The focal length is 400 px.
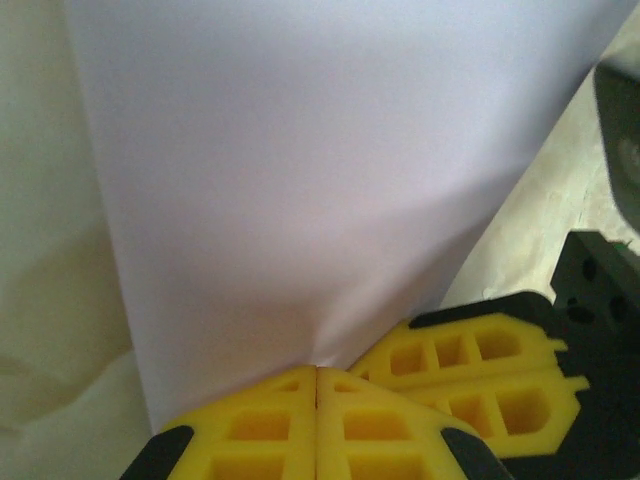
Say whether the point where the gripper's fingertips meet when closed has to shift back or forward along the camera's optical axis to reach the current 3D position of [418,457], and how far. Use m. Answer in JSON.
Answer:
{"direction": "back", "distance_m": 0.035}

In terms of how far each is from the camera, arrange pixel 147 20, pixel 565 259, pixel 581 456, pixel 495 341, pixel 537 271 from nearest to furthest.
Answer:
pixel 147 20
pixel 581 456
pixel 495 341
pixel 565 259
pixel 537 271

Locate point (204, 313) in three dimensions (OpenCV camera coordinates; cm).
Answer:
(-2.1, 1.3, 7.5)

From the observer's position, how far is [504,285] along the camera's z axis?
0.185 metres

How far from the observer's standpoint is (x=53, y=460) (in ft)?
0.227

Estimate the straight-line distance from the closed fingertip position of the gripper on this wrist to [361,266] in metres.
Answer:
0.032

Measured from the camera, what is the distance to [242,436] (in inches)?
2.84

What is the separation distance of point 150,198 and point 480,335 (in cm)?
9.0

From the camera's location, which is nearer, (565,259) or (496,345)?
(496,345)

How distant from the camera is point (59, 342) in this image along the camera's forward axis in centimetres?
6.6

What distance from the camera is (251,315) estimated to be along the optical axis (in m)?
0.081

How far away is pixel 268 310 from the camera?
3.28 inches

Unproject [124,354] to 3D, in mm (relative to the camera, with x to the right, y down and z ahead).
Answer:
(-35, 21, 73)

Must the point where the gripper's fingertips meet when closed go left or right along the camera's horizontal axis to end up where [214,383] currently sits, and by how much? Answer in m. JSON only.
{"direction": "left", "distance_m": 0.021}

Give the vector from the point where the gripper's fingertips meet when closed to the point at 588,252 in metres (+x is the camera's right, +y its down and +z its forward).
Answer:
(0.080, -0.032, 0.021)

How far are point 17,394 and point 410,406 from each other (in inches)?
2.61

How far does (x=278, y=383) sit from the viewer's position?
8.1 centimetres

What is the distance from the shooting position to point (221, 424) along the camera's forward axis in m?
0.066

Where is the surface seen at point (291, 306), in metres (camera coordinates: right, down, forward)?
(-0.005, 0.014, 0.088)

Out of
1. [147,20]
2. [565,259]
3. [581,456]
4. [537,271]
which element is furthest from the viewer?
[537,271]

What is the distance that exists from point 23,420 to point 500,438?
0.090 metres

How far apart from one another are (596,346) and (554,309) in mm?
14

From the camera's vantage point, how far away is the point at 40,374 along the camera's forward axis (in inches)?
2.55

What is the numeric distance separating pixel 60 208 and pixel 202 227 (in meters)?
0.022

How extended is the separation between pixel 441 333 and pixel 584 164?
178 mm

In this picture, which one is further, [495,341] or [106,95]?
[495,341]

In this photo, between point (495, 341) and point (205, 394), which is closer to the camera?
point (205, 394)
